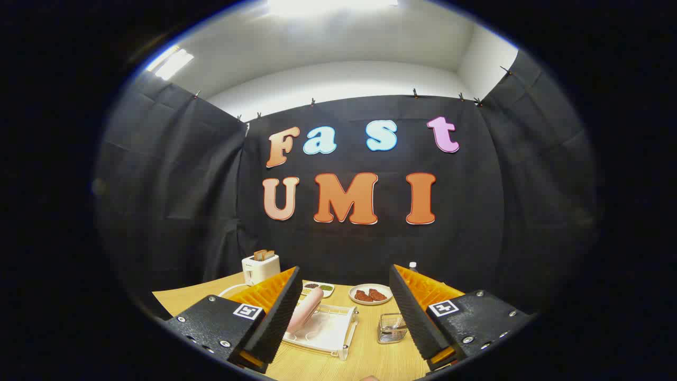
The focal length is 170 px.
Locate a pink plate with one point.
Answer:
[305, 309]

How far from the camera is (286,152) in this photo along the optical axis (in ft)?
3.53

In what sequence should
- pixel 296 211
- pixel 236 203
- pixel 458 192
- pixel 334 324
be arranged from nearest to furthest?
pixel 334 324 < pixel 458 192 < pixel 296 211 < pixel 236 203

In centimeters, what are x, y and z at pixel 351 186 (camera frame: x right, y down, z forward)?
(4.2, -7.0, 92.4)

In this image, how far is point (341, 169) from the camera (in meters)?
0.96

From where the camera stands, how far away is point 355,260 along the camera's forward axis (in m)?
0.85

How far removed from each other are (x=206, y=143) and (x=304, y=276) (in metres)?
1.18

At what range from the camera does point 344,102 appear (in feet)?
3.45

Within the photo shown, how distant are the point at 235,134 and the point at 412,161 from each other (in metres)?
1.31

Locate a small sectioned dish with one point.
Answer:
(317,288)

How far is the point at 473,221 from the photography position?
28.47 inches

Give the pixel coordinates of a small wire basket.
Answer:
[392,328]

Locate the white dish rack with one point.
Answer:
(330, 333)

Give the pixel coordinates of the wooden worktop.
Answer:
(370, 360)

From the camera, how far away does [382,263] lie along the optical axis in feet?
2.66

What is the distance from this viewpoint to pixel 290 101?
1270 mm

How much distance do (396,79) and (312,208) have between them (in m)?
1.41

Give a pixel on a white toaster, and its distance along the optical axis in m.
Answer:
(260, 268), 0.615 m

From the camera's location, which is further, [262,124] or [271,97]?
[271,97]

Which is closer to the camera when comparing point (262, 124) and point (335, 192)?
point (335, 192)

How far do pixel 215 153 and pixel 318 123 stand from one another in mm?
768

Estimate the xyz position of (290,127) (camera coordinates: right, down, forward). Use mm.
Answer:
(-382, -581, 1116)

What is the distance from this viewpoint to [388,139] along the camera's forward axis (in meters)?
0.92
